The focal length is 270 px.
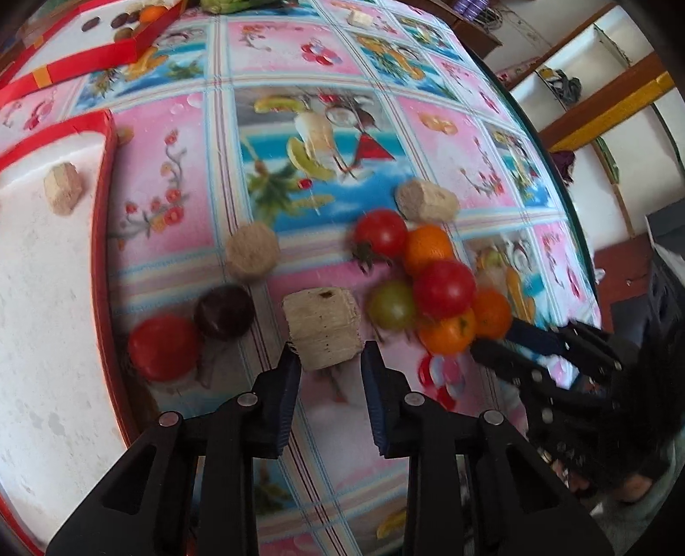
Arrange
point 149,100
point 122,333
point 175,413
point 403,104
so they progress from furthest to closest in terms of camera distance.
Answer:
point 403,104 > point 149,100 > point 122,333 > point 175,413

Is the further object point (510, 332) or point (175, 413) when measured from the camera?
point (510, 332)

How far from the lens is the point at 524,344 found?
6.02 inches

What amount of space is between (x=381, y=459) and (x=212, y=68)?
30.9 cm

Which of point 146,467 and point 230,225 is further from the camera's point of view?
point 230,225

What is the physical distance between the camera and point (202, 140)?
134 millimetres

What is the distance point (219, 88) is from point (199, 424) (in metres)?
0.21

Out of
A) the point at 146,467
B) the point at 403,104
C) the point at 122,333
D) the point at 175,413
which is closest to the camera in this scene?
the point at 146,467

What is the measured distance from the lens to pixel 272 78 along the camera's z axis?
0.539ft

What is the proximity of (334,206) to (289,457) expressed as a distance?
0.14 metres

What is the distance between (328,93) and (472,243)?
0.17 meters

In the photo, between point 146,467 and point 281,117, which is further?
point 281,117

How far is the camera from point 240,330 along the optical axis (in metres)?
0.10

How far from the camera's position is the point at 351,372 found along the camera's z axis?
136 mm

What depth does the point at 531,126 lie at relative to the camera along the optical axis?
352 mm

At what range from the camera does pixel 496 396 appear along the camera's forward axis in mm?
167

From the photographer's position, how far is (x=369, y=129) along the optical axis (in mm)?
184

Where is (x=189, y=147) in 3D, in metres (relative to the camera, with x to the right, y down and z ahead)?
(-0.094, -0.082, 0.131)

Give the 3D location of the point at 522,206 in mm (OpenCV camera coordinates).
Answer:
(209, -83, 249)

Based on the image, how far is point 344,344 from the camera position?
0.11m

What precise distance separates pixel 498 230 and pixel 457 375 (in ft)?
0.46

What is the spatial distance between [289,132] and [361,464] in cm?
21.2

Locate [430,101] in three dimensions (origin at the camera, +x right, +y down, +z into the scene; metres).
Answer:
(0.097, -0.190, 0.230)
